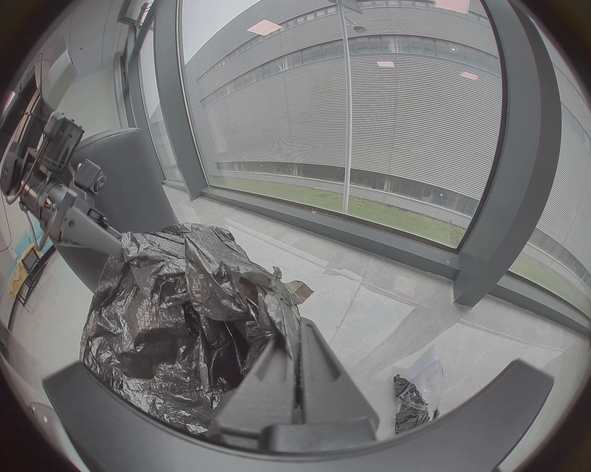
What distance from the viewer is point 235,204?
787 mm

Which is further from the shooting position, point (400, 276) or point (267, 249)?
point (267, 249)

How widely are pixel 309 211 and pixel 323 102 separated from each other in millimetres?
371

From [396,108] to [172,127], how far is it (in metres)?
1.108

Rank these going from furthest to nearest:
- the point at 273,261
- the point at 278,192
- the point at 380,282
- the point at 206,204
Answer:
the point at 206,204 → the point at 278,192 → the point at 273,261 → the point at 380,282

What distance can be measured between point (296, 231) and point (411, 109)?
507 mm

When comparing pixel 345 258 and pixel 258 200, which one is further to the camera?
pixel 258 200

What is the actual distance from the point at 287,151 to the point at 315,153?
11.9 cm

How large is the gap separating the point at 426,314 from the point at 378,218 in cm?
31.4

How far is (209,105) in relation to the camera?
61.3cm

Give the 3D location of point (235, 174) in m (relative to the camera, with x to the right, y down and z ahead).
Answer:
(-0.314, -0.327, 0.782)

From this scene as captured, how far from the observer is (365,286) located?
0.375m

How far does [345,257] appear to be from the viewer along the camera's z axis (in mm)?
458

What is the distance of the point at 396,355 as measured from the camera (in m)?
0.236

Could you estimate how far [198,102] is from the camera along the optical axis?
637 mm

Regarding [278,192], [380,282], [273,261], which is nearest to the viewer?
[380,282]

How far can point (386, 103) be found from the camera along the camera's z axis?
0.949 ft

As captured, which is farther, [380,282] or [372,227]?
[372,227]

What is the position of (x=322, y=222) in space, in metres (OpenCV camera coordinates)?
(0.095, -0.048, 0.538)

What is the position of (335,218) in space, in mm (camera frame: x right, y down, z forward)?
(145, -62, 544)

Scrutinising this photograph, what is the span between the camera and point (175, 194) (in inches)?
47.04

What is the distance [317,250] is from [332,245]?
0.173 ft

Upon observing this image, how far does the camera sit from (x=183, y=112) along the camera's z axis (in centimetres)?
68.5
